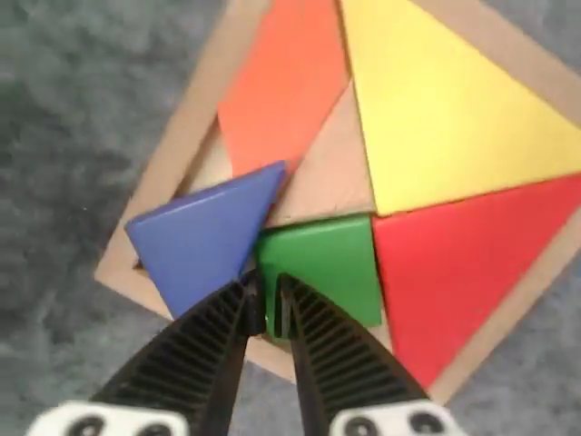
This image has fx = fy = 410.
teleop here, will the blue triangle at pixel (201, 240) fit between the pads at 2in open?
Yes
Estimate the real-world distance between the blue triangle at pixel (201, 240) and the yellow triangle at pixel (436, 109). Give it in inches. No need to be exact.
Approximately 3in
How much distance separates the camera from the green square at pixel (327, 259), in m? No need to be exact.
Approximately 0.12m
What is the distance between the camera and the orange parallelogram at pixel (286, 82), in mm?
Approximately 111mm
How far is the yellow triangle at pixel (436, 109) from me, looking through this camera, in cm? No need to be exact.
Approximately 11cm
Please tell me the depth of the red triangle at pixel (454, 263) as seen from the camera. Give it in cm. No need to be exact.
Approximately 12cm
